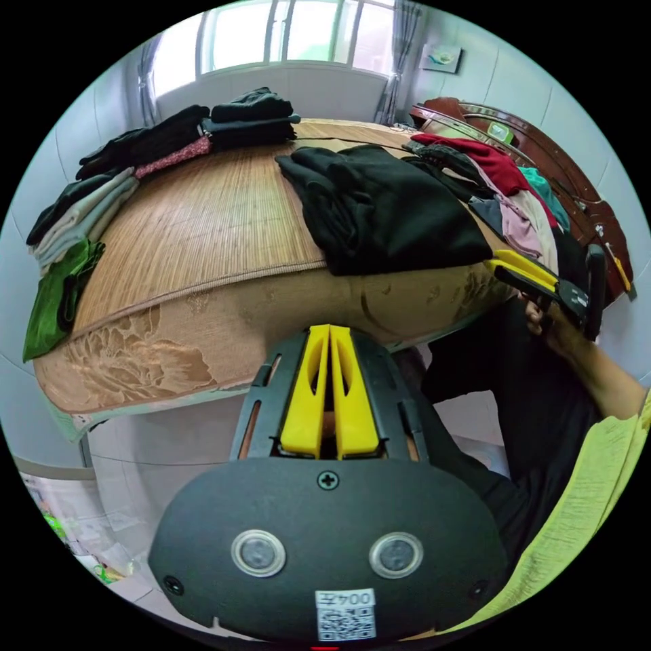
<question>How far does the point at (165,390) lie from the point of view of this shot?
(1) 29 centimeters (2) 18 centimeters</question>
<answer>1</answer>
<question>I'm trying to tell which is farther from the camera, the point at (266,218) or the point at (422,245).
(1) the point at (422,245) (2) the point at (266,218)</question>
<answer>2</answer>
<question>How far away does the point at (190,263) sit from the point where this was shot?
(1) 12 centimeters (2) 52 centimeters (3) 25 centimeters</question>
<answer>3</answer>
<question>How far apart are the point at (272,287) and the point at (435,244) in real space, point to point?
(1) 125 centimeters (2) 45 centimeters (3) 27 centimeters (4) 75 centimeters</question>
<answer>3</answer>
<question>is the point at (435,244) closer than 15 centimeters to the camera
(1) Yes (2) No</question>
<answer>2</answer>
